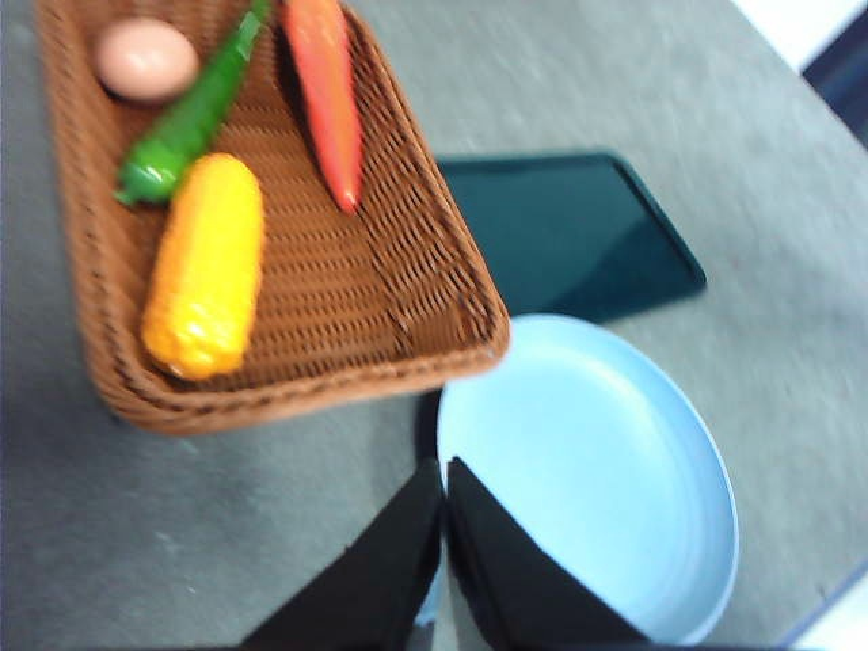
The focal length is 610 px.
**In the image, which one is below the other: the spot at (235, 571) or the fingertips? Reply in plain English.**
The spot at (235, 571) appears below the fingertips in the image.

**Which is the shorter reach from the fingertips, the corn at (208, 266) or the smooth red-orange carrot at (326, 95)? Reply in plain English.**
I'd say the corn.

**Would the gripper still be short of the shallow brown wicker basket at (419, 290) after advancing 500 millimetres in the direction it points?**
Nope

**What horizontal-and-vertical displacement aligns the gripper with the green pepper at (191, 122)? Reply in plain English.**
145 millimetres to the left and 56 millimetres up.

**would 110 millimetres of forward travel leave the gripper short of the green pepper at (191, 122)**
Yep

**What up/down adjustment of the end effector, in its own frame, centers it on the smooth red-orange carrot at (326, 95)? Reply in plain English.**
The gripper's vertical error to the smooth red-orange carrot at (326, 95), expressed in its own frame, is 71 millimetres up.

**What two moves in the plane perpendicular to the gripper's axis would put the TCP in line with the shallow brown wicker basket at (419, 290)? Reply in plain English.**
It's 16 millimetres to the left and 38 millimetres down in the gripper's frame.

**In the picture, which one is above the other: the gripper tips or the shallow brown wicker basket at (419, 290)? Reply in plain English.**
In the picture, the shallow brown wicker basket at (419, 290) is above the gripper tips.

